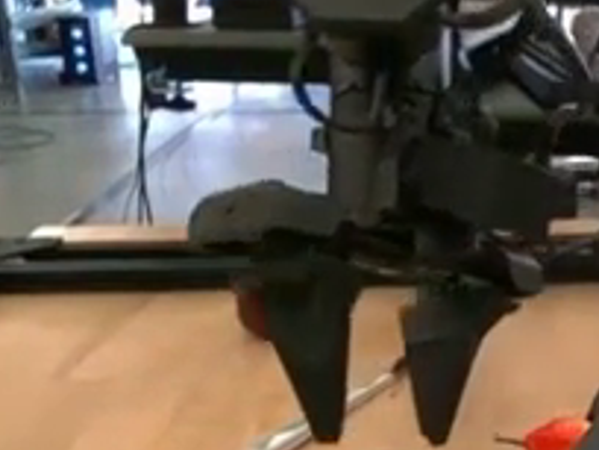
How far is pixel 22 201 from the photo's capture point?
13.306 ft

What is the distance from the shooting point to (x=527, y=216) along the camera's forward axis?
1.271 feet

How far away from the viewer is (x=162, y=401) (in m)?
0.61

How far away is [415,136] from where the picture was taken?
0.41 meters

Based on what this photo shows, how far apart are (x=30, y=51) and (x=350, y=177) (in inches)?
230.82

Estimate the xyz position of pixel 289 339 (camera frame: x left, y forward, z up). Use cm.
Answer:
(0.2, 39.8, -4.6)

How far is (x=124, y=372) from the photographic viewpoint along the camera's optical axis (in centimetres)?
65.0

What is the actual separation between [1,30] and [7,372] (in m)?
5.49

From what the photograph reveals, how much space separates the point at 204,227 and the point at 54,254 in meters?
0.50

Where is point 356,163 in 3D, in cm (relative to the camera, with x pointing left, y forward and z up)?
(-2.6, 41.1, 2.6)

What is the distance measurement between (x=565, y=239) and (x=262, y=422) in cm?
34.5

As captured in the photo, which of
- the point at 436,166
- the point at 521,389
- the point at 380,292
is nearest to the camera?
the point at 436,166

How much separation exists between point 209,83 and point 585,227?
61.8cm

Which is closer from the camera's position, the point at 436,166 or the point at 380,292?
the point at 436,166

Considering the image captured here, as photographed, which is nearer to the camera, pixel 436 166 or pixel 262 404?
pixel 436 166

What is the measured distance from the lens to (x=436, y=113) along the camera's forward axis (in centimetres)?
42.5

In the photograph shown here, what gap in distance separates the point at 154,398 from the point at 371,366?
0.433ft

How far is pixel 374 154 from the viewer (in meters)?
0.41

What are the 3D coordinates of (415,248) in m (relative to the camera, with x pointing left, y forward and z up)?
(-0.052, 0.421, -0.010)

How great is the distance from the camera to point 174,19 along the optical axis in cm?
135.0

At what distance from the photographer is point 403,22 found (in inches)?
14.24

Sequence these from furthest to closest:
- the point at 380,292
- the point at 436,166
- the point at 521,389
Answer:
the point at 380,292, the point at 521,389, the point at 436,166
